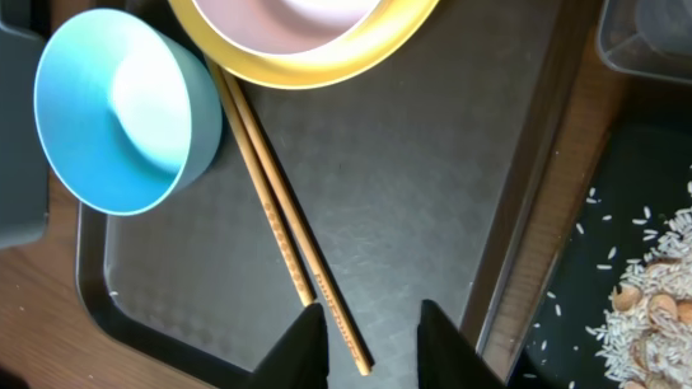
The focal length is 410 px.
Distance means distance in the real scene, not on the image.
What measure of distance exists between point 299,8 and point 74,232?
0.261 meters

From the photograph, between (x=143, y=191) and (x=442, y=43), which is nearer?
(x=442, y=43)

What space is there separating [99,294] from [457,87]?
313 millimetres

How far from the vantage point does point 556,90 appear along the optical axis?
0.680 feet

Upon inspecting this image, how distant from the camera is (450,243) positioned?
24.1cm

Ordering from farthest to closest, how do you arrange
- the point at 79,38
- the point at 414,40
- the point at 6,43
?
the point at 6,43
the point at 79,38
the point at 414,40

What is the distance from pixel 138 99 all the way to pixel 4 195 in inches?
5.17

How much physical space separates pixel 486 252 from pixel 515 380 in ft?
0.266

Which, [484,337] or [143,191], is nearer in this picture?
[484,337]

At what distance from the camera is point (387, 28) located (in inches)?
8.66

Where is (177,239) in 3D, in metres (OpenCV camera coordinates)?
(-0.123, 0.033, 0.309)

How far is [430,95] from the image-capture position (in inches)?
9.04

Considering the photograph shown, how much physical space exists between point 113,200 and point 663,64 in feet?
1.050

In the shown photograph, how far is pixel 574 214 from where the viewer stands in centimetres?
21.5

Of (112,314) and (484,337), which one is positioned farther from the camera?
(112,314)

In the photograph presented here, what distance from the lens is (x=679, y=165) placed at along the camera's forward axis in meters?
0.195

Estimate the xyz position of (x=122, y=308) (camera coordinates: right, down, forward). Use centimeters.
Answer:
(-17.9, 9.1, 34.0)

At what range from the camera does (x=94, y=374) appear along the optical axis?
14.45 inches

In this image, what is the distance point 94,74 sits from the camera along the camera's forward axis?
28.2 centimetres

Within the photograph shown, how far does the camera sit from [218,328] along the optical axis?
0.311 meters

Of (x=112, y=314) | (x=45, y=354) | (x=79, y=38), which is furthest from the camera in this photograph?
(x=45, y=354)

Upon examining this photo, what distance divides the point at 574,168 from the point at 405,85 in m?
0.101

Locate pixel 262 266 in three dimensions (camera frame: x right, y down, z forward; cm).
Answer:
(-5.7, 4.9, 28.8)
